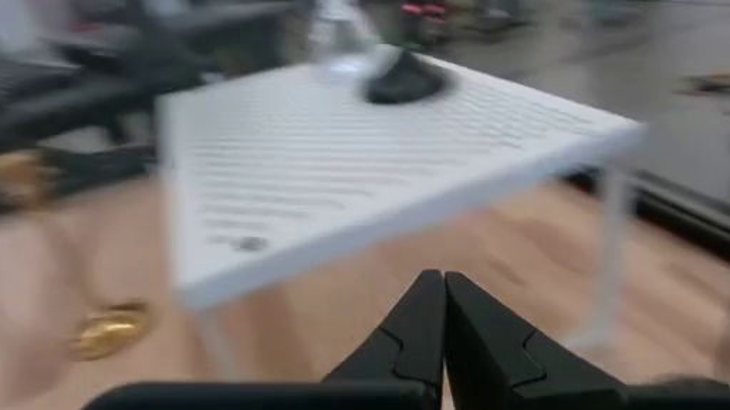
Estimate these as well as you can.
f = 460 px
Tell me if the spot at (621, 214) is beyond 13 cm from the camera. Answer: Yes
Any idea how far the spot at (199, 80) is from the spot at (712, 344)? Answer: 67.9 cm
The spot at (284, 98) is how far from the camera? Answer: 37.8 cm
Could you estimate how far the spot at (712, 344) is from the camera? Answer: 28.2 cm
